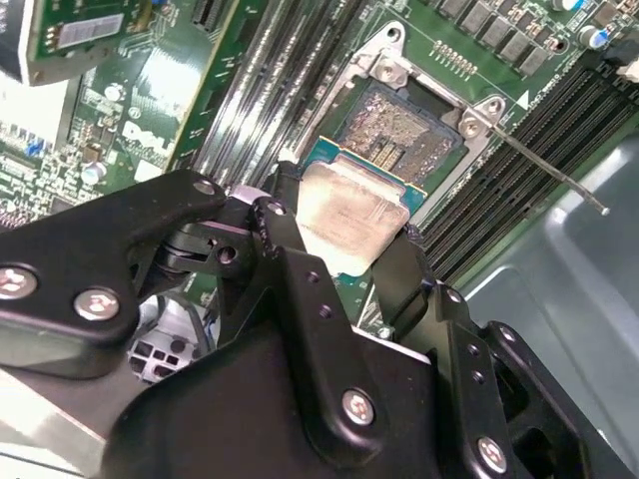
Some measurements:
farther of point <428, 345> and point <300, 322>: Point <428, 345>.
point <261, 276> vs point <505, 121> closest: Point <261, 276>.
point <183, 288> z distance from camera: 246 millimeters.
